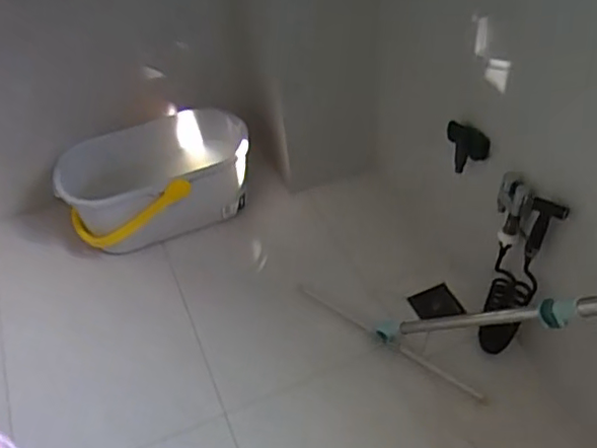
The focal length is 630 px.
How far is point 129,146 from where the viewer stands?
1.539m

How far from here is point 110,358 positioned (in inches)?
57.12

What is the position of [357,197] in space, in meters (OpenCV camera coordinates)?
(0.150, -0.069, 1.597)

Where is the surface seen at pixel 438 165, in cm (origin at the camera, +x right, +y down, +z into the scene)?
(29.6, -12.3, 131.9)

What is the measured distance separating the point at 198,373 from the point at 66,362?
302mm

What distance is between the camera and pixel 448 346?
4.287 feet

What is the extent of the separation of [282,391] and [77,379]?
1.514 ft

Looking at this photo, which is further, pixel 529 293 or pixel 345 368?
pixel 345 368

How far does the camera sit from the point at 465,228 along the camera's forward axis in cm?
133.4

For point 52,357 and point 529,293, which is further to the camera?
point 52,357

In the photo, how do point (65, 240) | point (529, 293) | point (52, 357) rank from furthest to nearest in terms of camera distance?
1. point (65, 240)
2. point (52, 357)
3. point (529, 293)

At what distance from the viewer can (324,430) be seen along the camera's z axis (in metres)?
1.285

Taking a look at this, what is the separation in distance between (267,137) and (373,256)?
43.0cm

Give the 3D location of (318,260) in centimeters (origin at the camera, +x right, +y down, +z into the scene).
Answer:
(5.4, 9.8, 167.0)

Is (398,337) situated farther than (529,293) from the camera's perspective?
Yes

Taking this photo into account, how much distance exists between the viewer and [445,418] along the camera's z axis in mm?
1243

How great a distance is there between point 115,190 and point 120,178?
2.9 cm

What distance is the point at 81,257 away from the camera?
1613 millimetres

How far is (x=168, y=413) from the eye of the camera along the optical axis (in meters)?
1.343

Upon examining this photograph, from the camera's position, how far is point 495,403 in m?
1.210

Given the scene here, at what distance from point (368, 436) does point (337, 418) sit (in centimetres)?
7.5

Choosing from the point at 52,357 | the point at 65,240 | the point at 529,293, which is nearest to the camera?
the point at 529,293

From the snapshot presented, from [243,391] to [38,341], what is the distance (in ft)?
1.644
